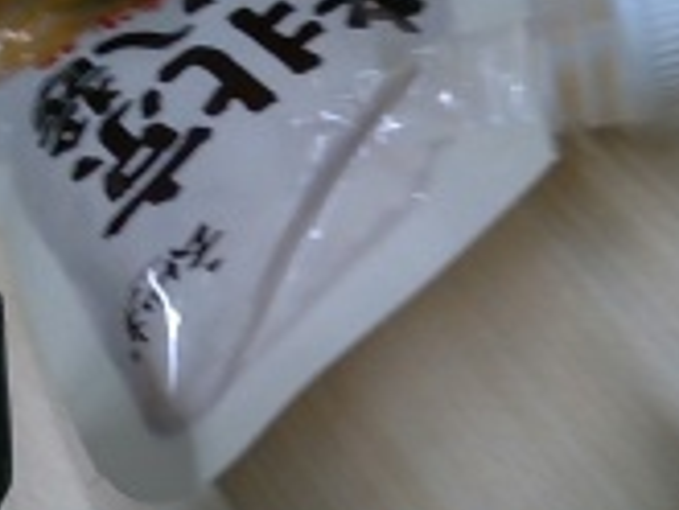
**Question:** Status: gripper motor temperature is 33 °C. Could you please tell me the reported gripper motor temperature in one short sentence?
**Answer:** The gripper motor temperature is 33 °C.

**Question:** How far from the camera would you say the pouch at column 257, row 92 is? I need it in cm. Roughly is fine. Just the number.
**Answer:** 12

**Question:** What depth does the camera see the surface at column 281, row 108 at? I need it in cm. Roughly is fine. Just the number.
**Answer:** 11

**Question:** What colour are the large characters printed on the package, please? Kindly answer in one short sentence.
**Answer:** The large characters are black.

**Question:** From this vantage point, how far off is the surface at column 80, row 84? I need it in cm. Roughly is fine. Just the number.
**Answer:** 13

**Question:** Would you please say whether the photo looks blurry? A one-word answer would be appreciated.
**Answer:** Yes

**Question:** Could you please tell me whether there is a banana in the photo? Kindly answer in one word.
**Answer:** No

